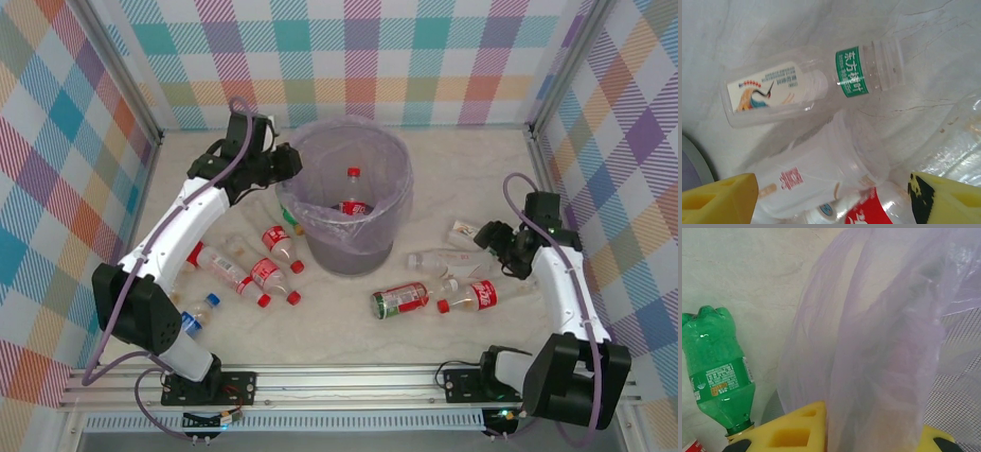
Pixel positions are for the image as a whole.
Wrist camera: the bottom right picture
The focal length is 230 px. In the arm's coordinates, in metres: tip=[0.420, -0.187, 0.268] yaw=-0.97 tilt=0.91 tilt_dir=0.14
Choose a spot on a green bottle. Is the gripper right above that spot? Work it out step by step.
Green bottle: pixel (716, 370)
Going straight down, the gripper lands at: (749, 409)
Gap right in the picture ≈ -0.041 m
Gap up in the picture ≈ 0.039 m
Picture right, in the arm's axes = (cos(yaw), sin(yaw)) = (cos(-0.97), sin(-0.97)) = (0.565, -0.825)
Picture up, in the arm's axes = (-sin(yaw), cos(yaw)) = (0.825, 0.565)
Move = gap right * picture right + gap up * picture up = -0.041 * (0.565, -0.825) + 0.039 * (0.825, 0.565) = (0.009, 0.056) m
Goal = tip + move = (0.420, -0.187) + (0.009, 0.056) = (0.429, -0.131) m
Distance to move = sqrt(0.009^2 + 0.056^2) = 0.057 m
Lined up (within 0.02 m)? 0.057 >= 0.02, so no
